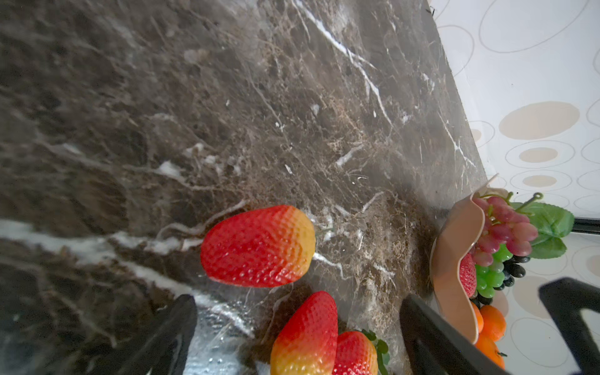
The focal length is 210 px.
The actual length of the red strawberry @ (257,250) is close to 2 inches.
